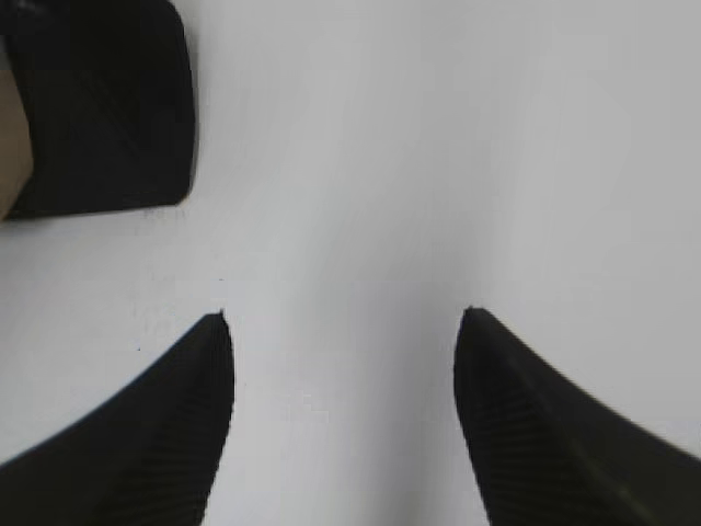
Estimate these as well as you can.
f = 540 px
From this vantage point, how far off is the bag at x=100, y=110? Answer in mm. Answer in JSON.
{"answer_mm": 311}
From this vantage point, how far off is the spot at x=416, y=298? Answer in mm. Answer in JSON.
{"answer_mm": 423}
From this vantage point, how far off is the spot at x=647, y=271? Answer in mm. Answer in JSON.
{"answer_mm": 438}
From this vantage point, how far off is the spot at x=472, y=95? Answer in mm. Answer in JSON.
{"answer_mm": 449}
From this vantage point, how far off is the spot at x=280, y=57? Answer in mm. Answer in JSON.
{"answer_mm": 443}
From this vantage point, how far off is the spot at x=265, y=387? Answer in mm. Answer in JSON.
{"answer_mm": 408}
